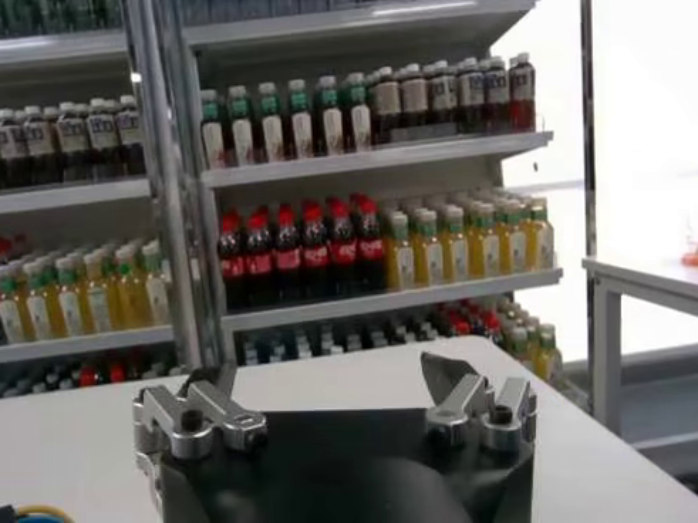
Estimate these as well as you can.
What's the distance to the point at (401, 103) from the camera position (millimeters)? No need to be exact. 1182
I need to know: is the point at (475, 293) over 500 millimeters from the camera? Yes.
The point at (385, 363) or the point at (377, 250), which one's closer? point at (385, 363)
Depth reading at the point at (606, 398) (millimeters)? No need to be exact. 1061
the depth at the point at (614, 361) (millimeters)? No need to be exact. 1058
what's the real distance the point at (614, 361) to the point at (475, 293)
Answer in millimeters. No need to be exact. 330
